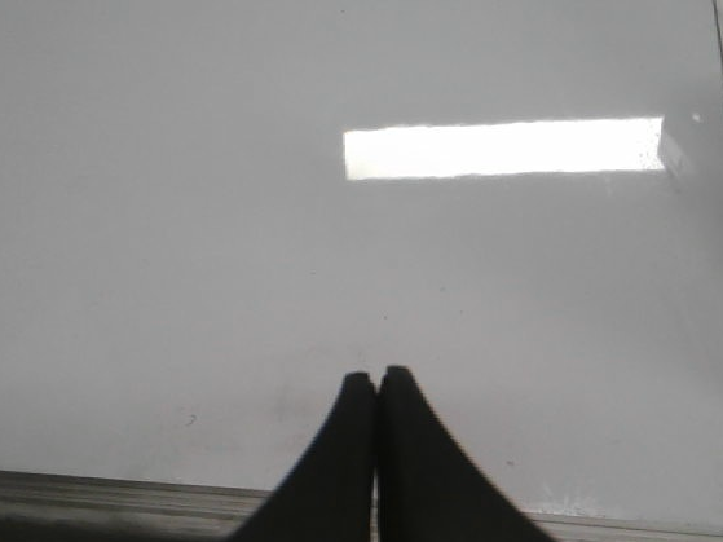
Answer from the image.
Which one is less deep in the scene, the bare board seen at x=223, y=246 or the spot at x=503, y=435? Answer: The nearer one is the spot at x=503, y=435.
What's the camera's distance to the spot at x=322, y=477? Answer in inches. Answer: That's 3.1 inches.
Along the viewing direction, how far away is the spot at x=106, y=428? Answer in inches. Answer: It's about 10.8 inches away.
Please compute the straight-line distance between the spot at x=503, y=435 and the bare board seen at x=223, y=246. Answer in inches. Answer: Close to 5.8 inches.
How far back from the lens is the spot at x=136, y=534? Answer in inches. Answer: About 10.1 inches from the camera.
